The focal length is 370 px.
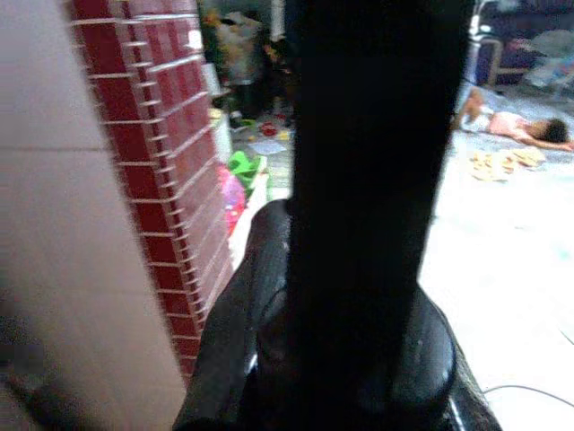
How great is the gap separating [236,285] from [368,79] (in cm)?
4.7

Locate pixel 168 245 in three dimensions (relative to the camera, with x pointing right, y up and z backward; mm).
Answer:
(-162, -43, -487)

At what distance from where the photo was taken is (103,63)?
0.37m

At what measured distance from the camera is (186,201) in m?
0.48

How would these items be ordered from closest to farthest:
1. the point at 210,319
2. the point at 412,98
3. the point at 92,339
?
the point at 412,98, the point at 210,319, the point at 92,339

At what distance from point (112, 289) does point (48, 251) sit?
0.358 ft

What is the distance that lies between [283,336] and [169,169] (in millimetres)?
409

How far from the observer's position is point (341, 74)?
0.05 m

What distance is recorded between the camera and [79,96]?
0.40 meters

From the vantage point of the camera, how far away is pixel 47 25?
365 millimetres

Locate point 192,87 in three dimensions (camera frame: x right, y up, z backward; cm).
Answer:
(-13.3, 17.2, -49.8)

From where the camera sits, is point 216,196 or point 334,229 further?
point 216,196

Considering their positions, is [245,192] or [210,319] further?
[245,192]

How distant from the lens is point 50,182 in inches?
18.80

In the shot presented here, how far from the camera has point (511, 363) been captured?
3.180 ft

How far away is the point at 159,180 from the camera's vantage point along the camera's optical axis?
0.44m

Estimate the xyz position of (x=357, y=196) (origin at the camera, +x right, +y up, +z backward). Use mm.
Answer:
(10, 3, -54)

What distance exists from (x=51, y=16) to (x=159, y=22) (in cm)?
10.2

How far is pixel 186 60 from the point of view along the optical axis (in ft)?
1.57

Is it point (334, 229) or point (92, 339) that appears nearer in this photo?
point (334, 229)

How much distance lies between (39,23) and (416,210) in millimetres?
454

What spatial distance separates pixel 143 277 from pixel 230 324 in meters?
0.52

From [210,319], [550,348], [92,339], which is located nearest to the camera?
[210,319]
